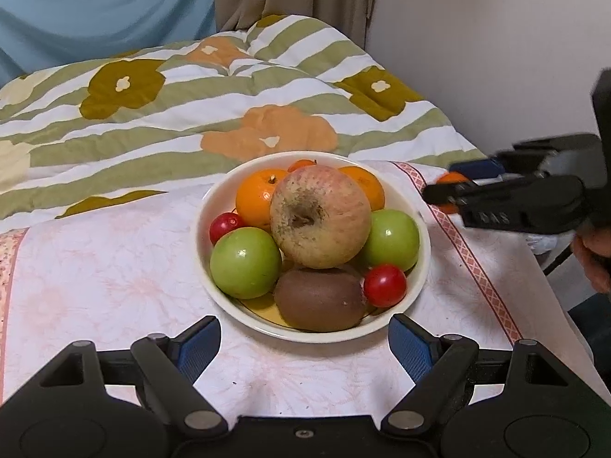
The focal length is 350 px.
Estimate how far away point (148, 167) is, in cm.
60.9
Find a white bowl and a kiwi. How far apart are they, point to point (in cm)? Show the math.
White bowl: pixel (219, 199), depth ~ 30.2 cm
Kiwi: pixel (314, 300), depth ~ 23.3 cm
Difference in the image plane ~ 11.5 cm
Depth difference = 30.2 - 23.3 = 6.9 cm
Distance = sqrt(difference in the image plane**2 + depth difference**2) = sqrt(11.5**2 + 6.9**2) = 13.4 cm
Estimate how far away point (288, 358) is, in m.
0.244
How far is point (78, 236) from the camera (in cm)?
29.5
